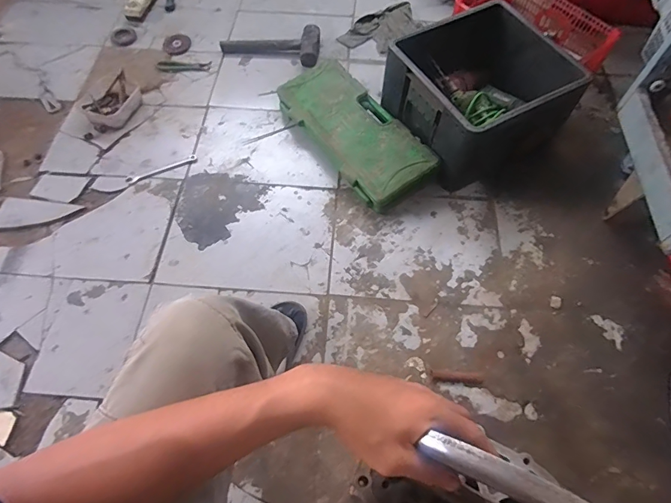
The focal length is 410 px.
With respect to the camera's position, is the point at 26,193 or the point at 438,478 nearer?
the point at 438,478

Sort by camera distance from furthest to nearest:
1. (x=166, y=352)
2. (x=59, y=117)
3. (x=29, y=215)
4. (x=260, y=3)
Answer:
(x=260, y=3) → (x=59, y=117) → (x=29, y=215) → (x=166, y=352)

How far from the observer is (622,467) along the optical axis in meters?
0.776

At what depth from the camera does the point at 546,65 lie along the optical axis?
41.02 inches

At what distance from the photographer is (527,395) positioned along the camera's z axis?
830mm

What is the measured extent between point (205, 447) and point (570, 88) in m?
1.033

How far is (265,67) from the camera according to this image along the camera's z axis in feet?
4.270

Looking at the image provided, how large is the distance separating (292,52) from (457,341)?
3.382ft

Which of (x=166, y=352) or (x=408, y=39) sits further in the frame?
(x=408, y=39)

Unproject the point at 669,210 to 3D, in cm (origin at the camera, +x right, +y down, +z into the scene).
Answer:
(63.1, -7.8, 77.5)

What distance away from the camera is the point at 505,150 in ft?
3.209

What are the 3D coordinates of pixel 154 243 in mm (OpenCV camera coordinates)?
(-436, -20, 990)

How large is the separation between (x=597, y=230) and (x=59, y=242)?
131.2cm

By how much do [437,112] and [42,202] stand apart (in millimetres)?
1023

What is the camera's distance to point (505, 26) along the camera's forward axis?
1.039 m

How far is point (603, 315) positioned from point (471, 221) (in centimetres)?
35.5

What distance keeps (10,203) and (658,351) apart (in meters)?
1.568

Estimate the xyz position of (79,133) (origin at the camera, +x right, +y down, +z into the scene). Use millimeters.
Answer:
(-727, -334, 1163)

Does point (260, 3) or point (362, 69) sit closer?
point (362, 69)

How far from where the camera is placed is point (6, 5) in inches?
58.36

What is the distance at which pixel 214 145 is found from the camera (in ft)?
3.757

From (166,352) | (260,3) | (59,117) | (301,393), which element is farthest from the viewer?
(260,3)

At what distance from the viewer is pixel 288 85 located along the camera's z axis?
115.8cm
